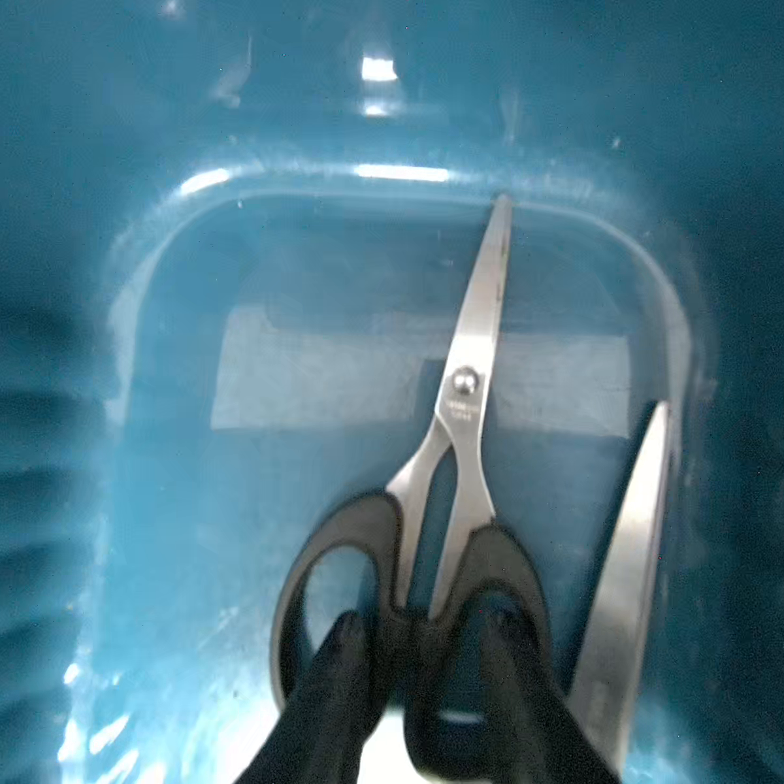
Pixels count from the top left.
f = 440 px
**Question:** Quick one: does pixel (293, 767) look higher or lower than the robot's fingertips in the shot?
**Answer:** Lower

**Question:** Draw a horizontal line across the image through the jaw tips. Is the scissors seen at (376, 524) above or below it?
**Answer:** Above

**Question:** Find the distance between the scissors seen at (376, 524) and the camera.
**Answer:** 10cm

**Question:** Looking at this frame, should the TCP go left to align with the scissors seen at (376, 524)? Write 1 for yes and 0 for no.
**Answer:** 1

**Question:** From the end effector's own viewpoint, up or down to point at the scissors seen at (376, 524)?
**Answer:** Up

